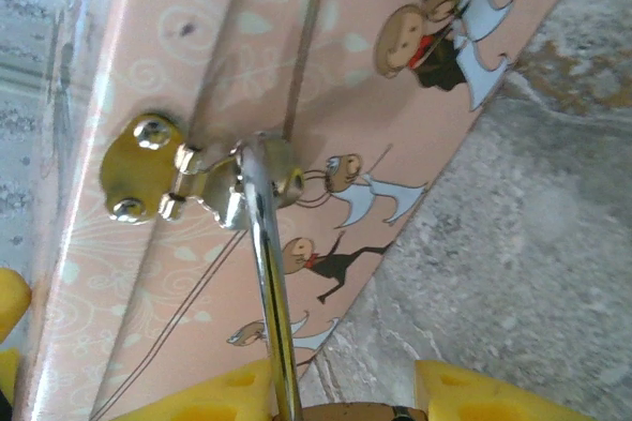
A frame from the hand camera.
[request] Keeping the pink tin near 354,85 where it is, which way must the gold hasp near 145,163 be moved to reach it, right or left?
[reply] right
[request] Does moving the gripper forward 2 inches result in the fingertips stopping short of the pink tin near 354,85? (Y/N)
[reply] N.
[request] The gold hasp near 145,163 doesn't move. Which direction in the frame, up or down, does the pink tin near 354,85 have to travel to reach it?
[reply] down
